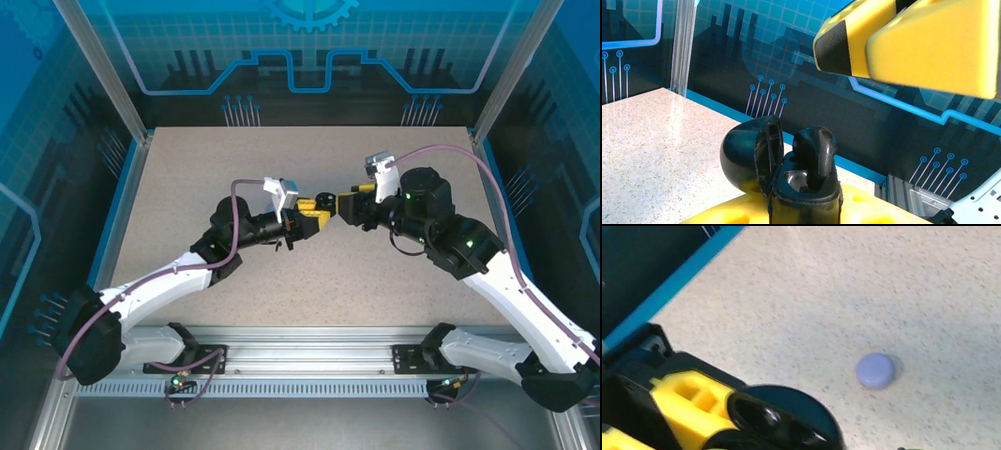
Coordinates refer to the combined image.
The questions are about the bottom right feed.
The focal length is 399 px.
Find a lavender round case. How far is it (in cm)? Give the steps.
Position in the image: (876, 371)
Endpoints: (856, 371), (895, 371)
Apparent size = 895 - 856 = 39 px
Physical size ≈ 4.9 cm
Distance from the camera = focal length * physical size / apparent size = 399 * 4.9 / 39 = 50.1 cm
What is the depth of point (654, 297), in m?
0.800
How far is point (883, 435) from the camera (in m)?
0.463
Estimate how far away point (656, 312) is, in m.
0.765
